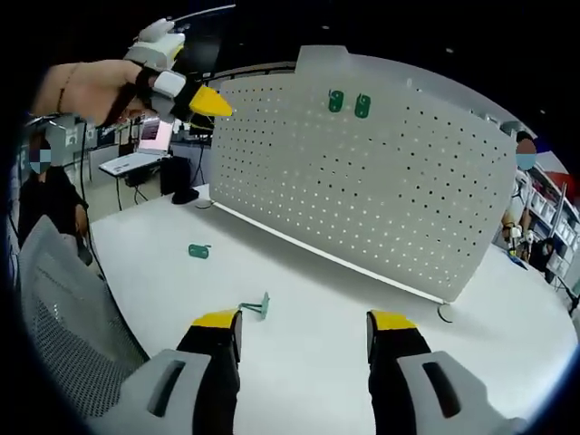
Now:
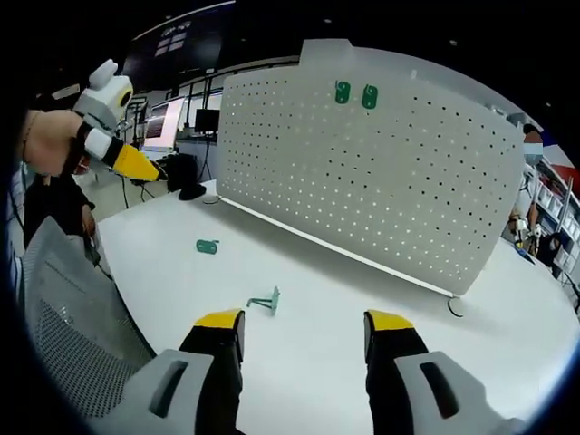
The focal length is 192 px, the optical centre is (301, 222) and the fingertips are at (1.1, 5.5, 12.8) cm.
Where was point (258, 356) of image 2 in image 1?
[254, 357]
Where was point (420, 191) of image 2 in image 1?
[410, 200]
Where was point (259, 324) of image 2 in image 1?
[252, 327]
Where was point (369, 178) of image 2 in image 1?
[360, 187]
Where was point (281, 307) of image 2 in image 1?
[272, 312]
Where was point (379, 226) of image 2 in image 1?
[369, 233]
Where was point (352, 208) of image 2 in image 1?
[343, 216]
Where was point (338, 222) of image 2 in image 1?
[328, 229]
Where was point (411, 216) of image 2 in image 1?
[401, 224]
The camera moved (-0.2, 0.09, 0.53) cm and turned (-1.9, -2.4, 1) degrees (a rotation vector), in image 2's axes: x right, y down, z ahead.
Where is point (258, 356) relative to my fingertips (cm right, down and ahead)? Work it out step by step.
Same point in image 1: (254, 357)
Lens distortion: too large to triangulate
Estimated depth ~ 18.4 cm
Right of the camera ~ -5.1 cm
Down from the camera ~ 16.0 cm
From the fingertips = (right, down, depth) - fingertips = (-5.1, 16.0, 18.4) - (1.1, 5.5, 12.8) = (-6.2, 10.5, 5.6) cm
If I closed now, would that point be between the fingertips? no
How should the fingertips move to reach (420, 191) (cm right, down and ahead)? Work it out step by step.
Same point in image 1: (410, 200)
Lens distortion: too large to triangulate
Estimated depth ~ 28.0 cm
Right of the camera ~ 20.2 cm
Down from the camera ~ -5.3 cm
From the fingertips = (right, down, depth) - fingertips = (20.2, -5.3, 28.0) - (1.1, 5.5, 12.8) = (19.1, -10.8, 15.2) cm
If I closed now, would that point be between the fingertips? no
